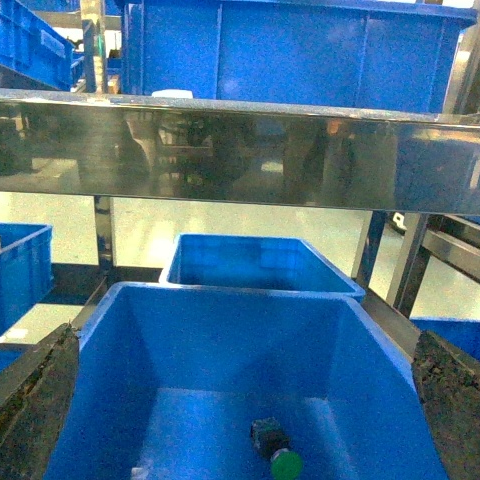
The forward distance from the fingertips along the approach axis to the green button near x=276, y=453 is 205 mm.
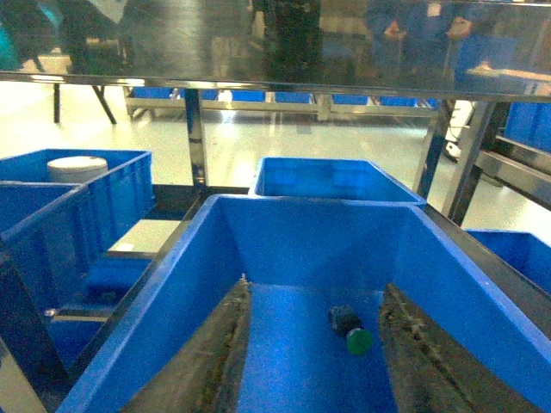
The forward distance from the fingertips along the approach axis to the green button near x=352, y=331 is 255 mm.
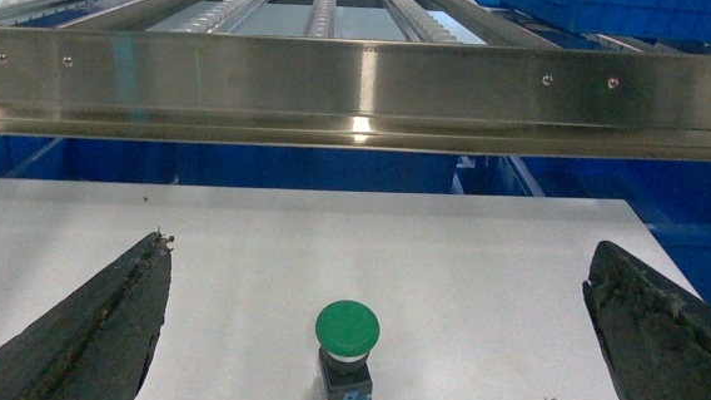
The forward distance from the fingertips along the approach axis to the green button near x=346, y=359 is 102 mm.
